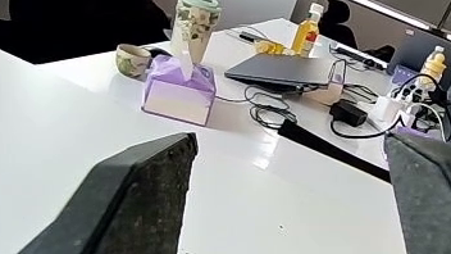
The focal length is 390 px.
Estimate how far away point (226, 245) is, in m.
0.385
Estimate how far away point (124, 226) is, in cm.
6.4
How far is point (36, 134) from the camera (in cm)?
43.0
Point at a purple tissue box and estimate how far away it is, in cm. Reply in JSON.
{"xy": [172, 98], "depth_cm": 57.4}
